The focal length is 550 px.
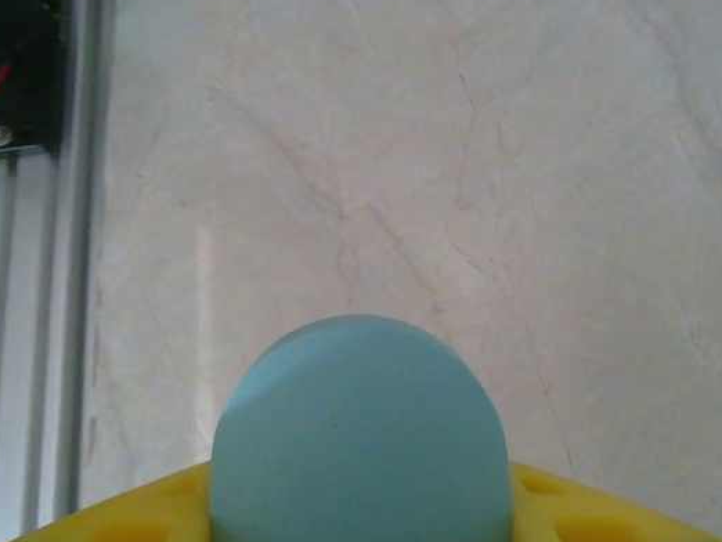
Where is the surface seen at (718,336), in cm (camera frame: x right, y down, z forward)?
(18.4, 3.4, 27.9)

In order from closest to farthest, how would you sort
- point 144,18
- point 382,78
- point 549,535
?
point 549,535 < point 382,78 < point 144,18

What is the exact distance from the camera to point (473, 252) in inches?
12.00

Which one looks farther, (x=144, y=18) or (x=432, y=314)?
(x=144, y=18)

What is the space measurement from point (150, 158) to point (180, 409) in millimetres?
159

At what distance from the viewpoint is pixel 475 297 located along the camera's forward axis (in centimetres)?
29.8

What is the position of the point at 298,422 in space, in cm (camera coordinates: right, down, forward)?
(-0.8, 1.9, 6.9)

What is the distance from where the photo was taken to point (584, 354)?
0.284 m

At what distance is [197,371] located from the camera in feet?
0.999

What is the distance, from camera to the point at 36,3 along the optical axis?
35.0cm

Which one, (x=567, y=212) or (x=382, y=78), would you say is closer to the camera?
(x=567, y=212)

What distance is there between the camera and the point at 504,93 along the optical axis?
12.91 inches

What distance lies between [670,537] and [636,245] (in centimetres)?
26.2

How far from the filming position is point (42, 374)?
0.313m

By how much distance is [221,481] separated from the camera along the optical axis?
68 mm

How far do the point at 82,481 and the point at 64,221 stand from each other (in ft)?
0.517

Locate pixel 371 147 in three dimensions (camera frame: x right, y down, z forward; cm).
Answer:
(0.6, -7.4, 32.8)

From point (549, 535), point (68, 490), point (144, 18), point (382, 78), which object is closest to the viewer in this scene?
point (549, 535)

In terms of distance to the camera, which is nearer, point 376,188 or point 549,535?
point 549,535

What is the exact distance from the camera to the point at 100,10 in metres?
0.379

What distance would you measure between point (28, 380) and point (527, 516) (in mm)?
328

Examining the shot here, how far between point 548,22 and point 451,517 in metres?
0.341
